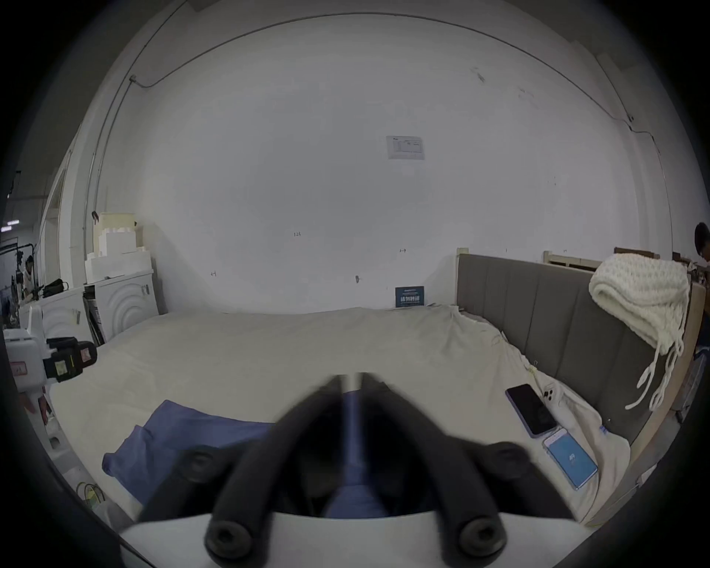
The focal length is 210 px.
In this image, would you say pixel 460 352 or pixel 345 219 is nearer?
pixel 460 352

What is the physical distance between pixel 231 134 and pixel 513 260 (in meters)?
1.784

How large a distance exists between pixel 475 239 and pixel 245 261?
1461mm

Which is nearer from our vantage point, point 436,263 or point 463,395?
point 463,395

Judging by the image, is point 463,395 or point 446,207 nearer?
point 463,395

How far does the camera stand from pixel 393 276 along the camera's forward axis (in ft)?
3.996

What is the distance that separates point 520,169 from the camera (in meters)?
1.051

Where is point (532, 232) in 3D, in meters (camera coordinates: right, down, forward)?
(1.278, -0.377, 1.133)

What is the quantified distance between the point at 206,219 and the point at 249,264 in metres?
0.475

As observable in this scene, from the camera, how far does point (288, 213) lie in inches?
45.74

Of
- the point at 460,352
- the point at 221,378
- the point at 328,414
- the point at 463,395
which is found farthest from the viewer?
the point at 460,352

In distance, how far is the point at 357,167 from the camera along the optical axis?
1106 millimetres

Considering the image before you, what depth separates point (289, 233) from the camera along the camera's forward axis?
46.59 inches

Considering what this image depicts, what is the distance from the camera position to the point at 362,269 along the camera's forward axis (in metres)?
1.215

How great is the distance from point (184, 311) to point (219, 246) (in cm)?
55.1

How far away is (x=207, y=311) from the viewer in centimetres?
128.5

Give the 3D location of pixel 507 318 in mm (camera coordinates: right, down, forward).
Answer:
(549, 123, 627)

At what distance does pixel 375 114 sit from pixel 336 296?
1.178 metres

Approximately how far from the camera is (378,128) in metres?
1.052

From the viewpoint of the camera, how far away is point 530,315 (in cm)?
50.0

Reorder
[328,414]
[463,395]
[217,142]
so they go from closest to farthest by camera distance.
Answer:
[328,414]
[463,395]
[217,142]

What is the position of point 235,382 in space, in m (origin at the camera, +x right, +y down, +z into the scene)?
(-0.355, 0.290, 0.515)

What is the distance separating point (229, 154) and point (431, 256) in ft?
4.922
